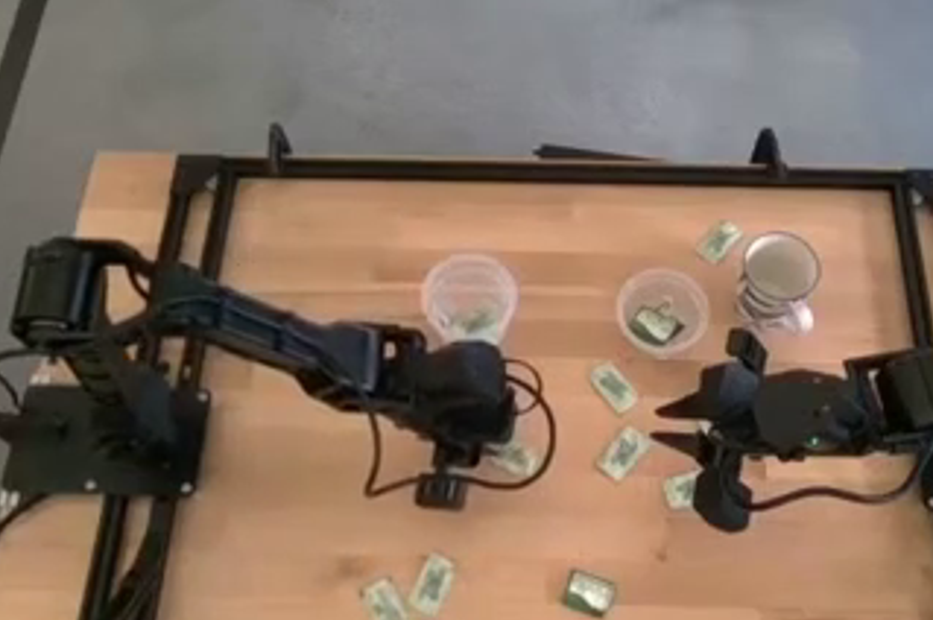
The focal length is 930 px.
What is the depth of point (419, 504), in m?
0.952
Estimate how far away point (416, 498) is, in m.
0.951
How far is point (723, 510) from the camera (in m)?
0.810
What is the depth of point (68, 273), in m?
0.691
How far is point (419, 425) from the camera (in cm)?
91.7
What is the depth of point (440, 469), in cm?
95.2
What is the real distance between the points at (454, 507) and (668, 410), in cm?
23.4
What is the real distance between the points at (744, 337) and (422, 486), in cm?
35.7
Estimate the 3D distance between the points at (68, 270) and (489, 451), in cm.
47.6
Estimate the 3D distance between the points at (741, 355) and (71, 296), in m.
0.564
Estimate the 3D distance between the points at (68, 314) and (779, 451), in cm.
58.7
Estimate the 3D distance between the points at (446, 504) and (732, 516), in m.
0.287
